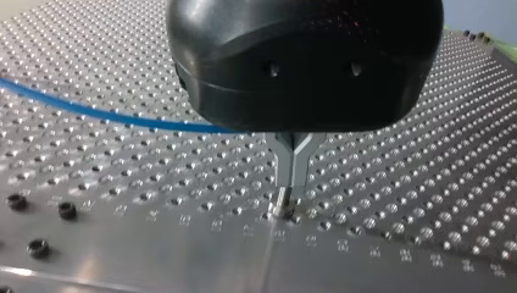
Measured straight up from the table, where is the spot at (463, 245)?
0.0 cm.
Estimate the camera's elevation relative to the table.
17.2 cm.
